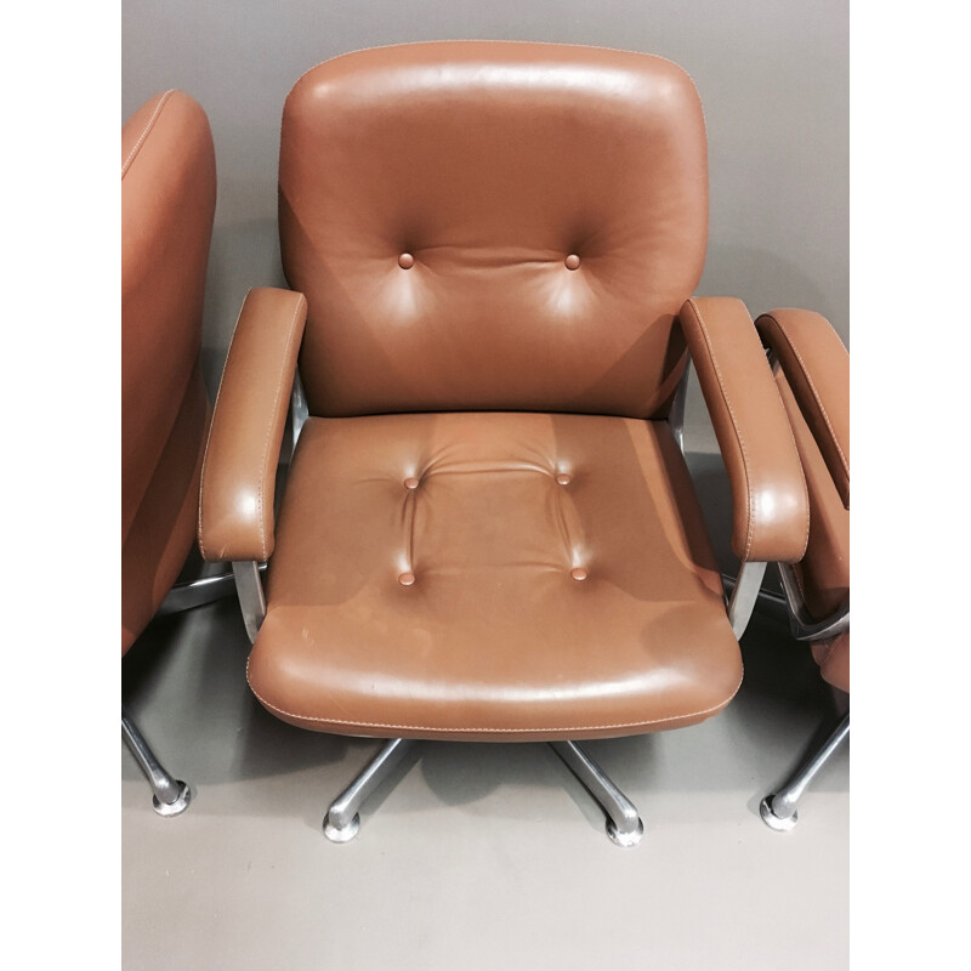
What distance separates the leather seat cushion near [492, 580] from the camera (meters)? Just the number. 1.31
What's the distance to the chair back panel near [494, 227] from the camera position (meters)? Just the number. 1.41
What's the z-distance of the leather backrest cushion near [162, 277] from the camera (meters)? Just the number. 1.19
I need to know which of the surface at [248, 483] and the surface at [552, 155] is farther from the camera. surface at [552, 155]
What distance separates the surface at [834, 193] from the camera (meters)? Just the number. 1.65
